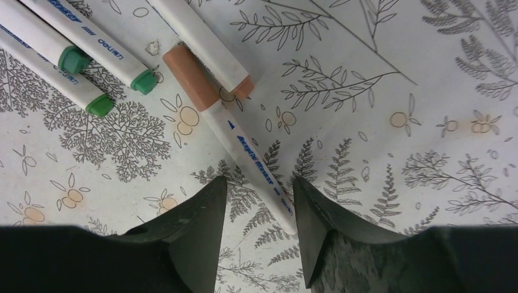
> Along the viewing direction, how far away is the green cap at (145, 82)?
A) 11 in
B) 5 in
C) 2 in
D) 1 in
B
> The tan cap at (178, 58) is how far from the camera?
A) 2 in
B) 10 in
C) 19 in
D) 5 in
D
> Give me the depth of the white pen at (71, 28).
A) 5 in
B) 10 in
A
